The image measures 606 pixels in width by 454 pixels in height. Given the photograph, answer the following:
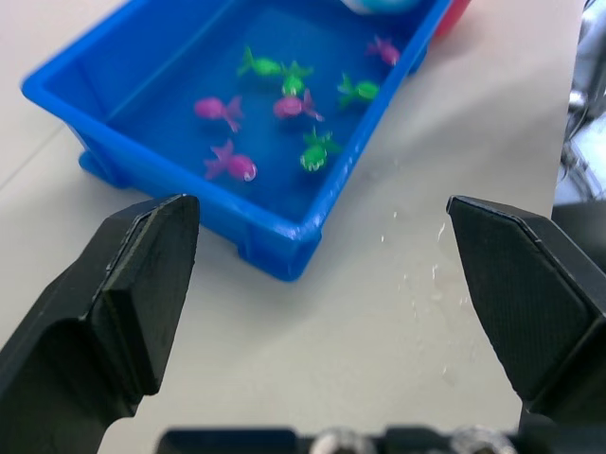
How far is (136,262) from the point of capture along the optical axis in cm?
6.2

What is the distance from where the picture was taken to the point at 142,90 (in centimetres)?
29.2

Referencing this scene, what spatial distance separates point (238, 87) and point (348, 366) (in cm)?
23.3

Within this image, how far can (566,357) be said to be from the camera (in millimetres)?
61

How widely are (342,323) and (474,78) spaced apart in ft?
0.928

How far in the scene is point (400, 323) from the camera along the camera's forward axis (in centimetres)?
24.0

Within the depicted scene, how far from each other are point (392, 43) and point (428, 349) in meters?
0.277

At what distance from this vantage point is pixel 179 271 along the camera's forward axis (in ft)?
0.274

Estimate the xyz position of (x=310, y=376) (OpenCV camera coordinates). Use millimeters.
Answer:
(4, 90, 221)

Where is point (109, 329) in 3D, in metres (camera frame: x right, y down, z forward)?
(-0.031, 0.016, 0.059)

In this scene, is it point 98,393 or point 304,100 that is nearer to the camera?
point 98,393

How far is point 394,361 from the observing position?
228 mm

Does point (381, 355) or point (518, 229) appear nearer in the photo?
point (518, 229)

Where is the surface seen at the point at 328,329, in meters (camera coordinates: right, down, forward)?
(0.016, 0.066, 0.236)

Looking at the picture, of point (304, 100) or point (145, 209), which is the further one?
point (304, 100)

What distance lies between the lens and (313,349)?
229 millimetres

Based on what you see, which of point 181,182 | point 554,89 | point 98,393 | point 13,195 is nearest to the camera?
point 98,393

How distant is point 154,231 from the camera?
0.227 feet

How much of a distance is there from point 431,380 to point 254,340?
0.360 ft

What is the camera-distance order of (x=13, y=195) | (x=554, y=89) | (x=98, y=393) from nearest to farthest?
(x=98, y=393) → (x=13, y=195) → (x=554, y=89)

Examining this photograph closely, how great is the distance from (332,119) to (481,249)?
0.239 m

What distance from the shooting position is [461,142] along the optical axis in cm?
32.3

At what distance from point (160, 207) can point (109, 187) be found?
228 millimetres
